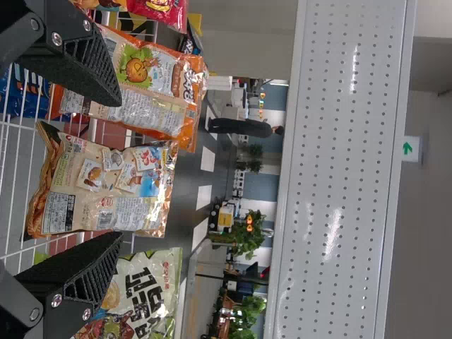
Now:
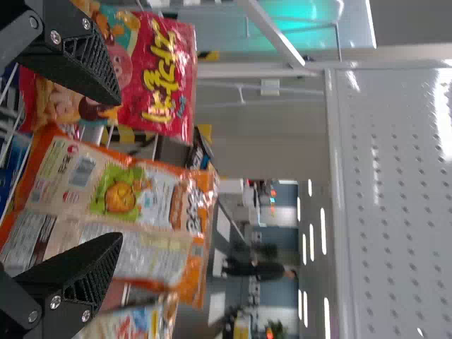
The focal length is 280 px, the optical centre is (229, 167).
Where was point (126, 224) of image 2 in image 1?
[142, 90]
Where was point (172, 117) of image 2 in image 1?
[170, 7]
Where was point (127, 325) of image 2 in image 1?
[147, 154]
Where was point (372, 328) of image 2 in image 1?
[302, 164]
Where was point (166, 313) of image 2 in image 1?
[170, 152]
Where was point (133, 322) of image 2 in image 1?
[151, 153]
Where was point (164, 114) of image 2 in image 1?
[163, 3]
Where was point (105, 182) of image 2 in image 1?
[125, 58]
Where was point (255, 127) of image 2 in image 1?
[246, 20]
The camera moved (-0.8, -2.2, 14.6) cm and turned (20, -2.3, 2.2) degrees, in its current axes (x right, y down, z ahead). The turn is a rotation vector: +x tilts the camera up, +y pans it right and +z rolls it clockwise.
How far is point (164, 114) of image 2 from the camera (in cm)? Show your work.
Match in image 1: (163, 3)
Lens distortion: small
Corrected for the turn = (163, 3) rotated by (-20, 2.3, -2.2) degrees = (178, 119)
Shift in x = 178 - 164 = 14 px
Pixels from centre = 178 - 229 = -51 px
Depth = (focal length * move right - pixels from centre * move ahead) / shift = (280 * (-0.8) - (-51) * 14.6) / 14 = (-224 - (-744.6)) / 14 = 520.6 / 14 = 37.2 cm
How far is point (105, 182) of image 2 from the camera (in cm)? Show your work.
Match in image 1: (125, 58)
Lens distortion: small
Corrected for the turn = (125, 58) rotated by (-20, 2.3, -2.2) degrees = (142, 165)
Shift in x = 142 - 105 = 37 px
Pixels from centre = 142 - 229 = -87 px
Depth = (focal length * move right - pixels from centre * move ahead) / shift = (280 * (-0.8) - (-87) * 14.6) / 37 = (-224 - (-1270.2)) / 37 = 1046.2 / 37 = 28.3 cm
